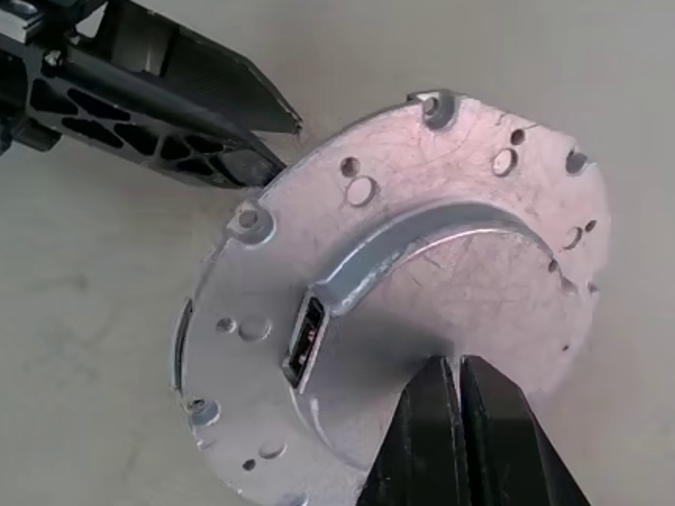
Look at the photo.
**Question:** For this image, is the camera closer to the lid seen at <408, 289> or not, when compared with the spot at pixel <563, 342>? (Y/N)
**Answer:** Y.

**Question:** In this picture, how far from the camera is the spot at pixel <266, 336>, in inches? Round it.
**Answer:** Around 4 in.

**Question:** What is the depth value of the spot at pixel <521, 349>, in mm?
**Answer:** That's 113 mm.

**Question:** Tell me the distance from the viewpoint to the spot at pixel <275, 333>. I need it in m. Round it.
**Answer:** About 0.11 m.

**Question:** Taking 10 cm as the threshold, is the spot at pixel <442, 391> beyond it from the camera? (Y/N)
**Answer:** N.

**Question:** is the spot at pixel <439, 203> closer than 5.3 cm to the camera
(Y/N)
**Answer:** N.

